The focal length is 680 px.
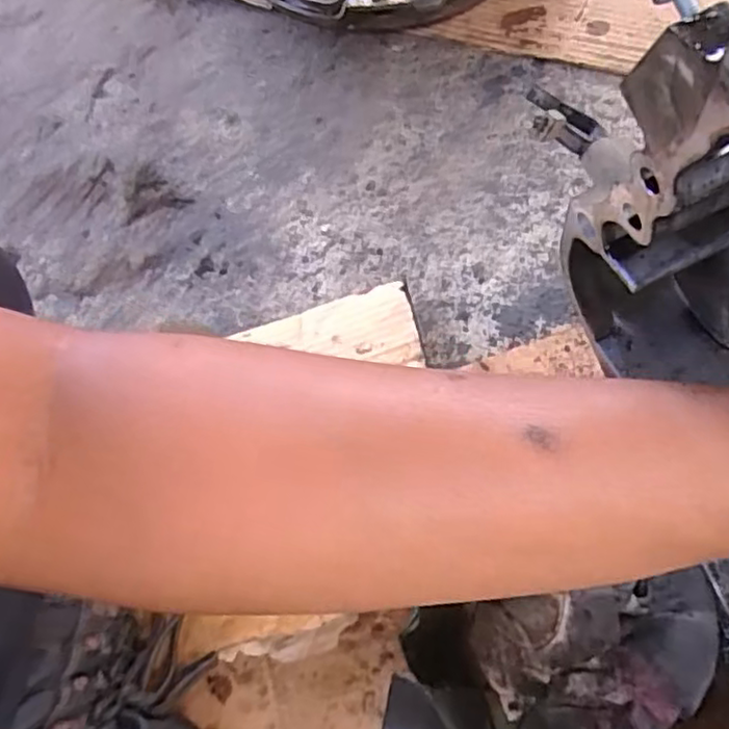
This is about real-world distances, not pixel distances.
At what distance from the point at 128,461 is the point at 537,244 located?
0.35m

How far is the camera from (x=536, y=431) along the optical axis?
0.621ft

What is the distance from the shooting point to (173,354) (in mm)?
237

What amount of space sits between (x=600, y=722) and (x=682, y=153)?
0.974ft

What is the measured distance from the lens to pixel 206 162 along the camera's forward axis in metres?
0.58

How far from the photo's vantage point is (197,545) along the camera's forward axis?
0.22 meters

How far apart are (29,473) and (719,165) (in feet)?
0.75

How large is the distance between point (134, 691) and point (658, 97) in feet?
1.22

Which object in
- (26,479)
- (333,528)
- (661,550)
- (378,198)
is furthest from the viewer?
(378,198)

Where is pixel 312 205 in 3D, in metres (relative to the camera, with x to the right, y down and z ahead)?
(-0.040, -0.132, 0.547)

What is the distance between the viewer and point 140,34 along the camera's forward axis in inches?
27.01

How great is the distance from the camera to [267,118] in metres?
0.60

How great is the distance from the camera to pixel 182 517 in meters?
0.22

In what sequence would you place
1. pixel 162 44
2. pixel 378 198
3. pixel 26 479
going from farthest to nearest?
pixel 162 44, pixel 378 198, pixel 26 479

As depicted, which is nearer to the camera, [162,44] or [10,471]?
[10,471]

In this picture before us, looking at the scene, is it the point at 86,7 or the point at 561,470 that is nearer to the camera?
the point at 561,470

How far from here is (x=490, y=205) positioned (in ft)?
1.69

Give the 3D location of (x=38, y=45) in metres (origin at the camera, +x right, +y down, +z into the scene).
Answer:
(-0.329, -0.330, 0.697)

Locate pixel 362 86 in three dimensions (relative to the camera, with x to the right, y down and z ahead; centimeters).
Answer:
(-0.1, -25.4, 59.4)

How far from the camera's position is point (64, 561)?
23.8cm

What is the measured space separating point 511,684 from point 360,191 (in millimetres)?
359

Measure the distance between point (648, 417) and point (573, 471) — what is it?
0.03 meters

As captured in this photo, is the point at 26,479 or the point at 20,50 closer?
the point at 26,479
